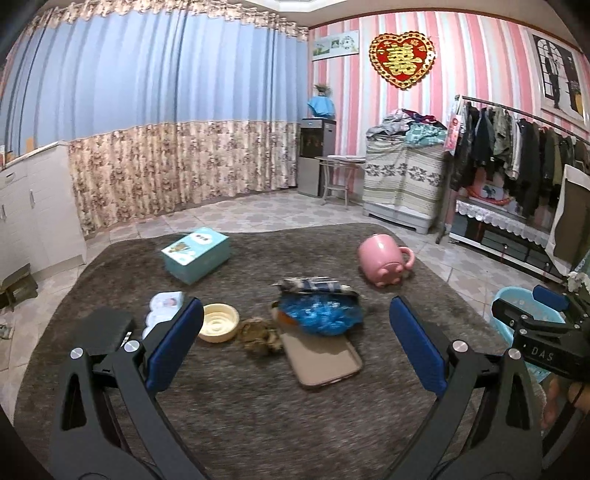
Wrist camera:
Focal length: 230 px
Operator: How far does the camera sit from the curtain seen at x=166, y=92 (centimetres)? Tell me briefly. Answer 'none' if you can't see it.
Robot: 165 centimetres or so.
Operator: Let me check the distance from the spot at x=481, y=148 to the spot at x=385, y=134. (in centimetres) Answer in a sentence.
Robot: It's about 90 centimetres.
Operator: Estimate how far from the lens the spot at x=146, y=129 is. (in centimetres) Answer in a sentence.
Robot: It's roughly 166 centimetres from the lens.
Operator: How far back from the lens is the blue wrapper (centimetres)? Answer in a sentence. Answer 'none' if you can't see it.
Robot: It's roughly 25 centimetres from the lens.
Operator: Where in the image do you see the pink mug, and how far from the camera (in centimetres)? Answer 'none' if you can't see it.
Robot: x=384, y=260, 35 centimetres
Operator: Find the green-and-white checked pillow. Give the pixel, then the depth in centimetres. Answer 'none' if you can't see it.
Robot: none
